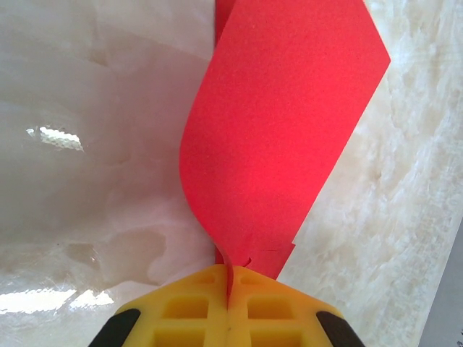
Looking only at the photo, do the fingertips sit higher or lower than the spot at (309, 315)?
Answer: higher
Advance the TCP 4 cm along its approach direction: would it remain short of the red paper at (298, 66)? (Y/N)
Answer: Y
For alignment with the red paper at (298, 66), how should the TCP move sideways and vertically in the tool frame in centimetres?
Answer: right: 3.5, up: 5.9
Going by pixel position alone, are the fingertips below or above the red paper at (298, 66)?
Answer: below
